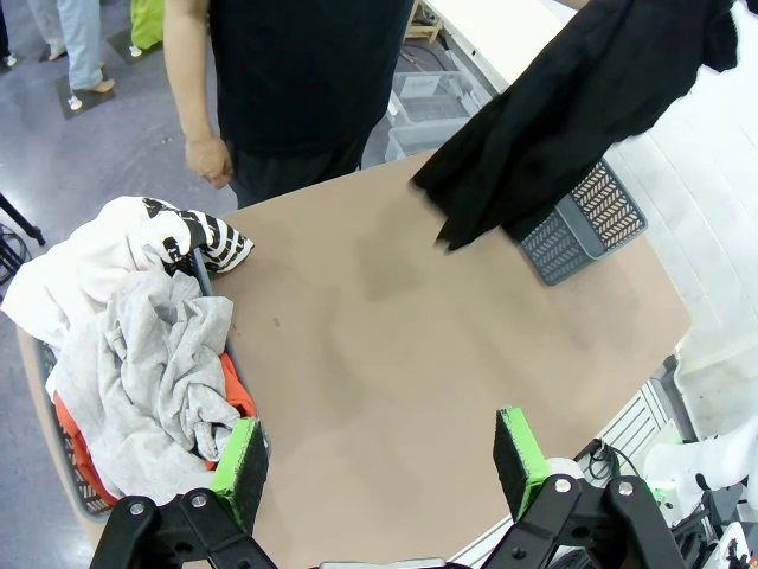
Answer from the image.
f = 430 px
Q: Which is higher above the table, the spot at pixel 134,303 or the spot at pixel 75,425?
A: The spot at pixel 134,303.
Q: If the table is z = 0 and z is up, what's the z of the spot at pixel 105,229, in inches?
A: Around 5.4 inches.
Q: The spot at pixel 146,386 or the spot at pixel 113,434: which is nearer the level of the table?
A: The spot at pixel 113,434.
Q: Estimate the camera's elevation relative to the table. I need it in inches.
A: Around 22.2 inches.
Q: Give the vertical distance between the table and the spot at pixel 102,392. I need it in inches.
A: Around 6.2 inches.
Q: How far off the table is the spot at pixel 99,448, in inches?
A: Around 5.4 inches.
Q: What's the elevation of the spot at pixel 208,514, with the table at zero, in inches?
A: Around 18.0 inches.
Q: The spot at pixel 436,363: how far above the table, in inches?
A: Around 0.0 inches.
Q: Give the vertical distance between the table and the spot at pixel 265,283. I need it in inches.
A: Around 0.0 inches.
